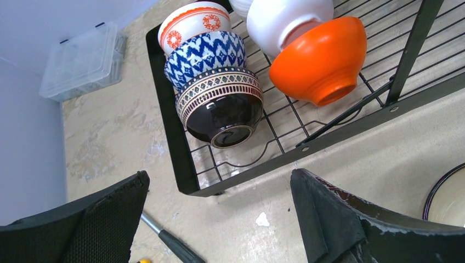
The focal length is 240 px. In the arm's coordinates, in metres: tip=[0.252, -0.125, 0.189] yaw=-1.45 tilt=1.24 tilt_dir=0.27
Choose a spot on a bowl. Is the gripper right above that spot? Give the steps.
Bowl: pixel (315, 68)
Going straight down, the gripper lands at: (282, 201)
Offset right in the image ≈ 0.062 m
Offset up in the image ≈ 0.114 m
Image right, in the arm's axes = (cos(yaw), sin(yaw)) = (cos(-1.45), sin(-1.45)) = (0.121, -0.993)
Image up, in the arm's axes = (-sin(yaw), cos(yaw)) = (0.993, 0.121)
Move = offset right * image right + offset up * image up = 0.062 * (0.121, -0.993) + 0.114 * (0.993, 0.121) = (0.121, -0.048) m
New position = tip + move = (0.252, -0.125) + (0.121, -0.048) = (0.373, -0.173) m
Distance to move = sqrt(0.121^2 + (-0.048)^2) = 0.130 m
Lined up (within 0.02 m)? 0.130 >= 0.02, so no
